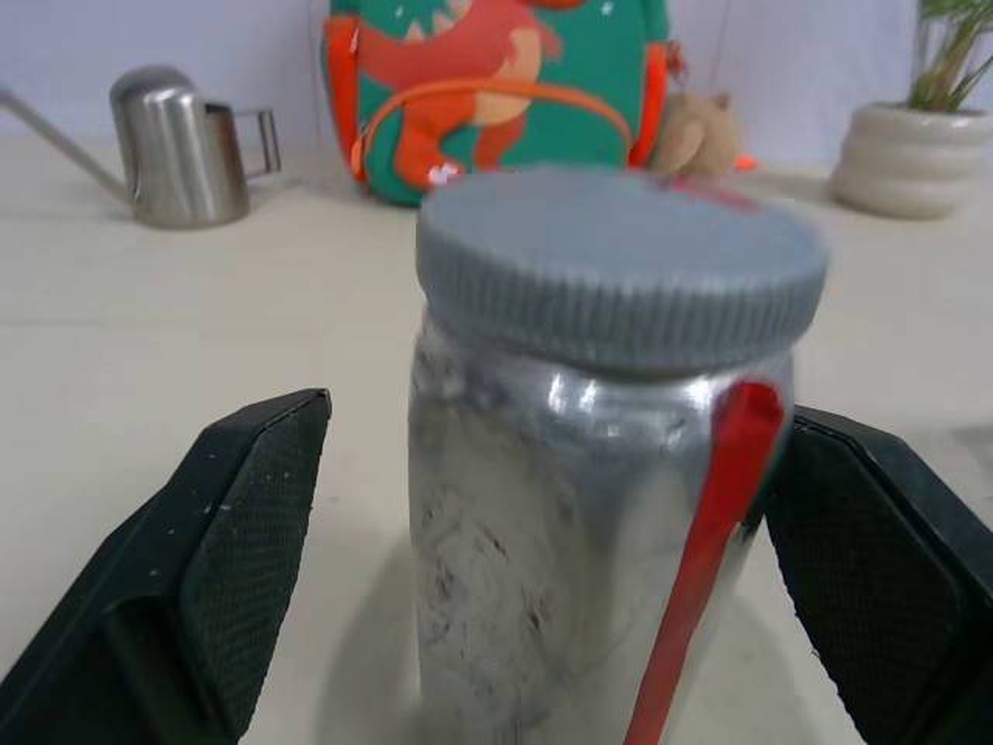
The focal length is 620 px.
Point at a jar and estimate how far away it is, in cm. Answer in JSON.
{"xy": [615, 318], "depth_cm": 5.7}
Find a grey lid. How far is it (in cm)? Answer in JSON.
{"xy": [584, 267], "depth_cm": 5.7}
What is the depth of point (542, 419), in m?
0.062
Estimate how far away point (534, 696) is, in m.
0.081
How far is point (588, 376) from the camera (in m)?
0.061
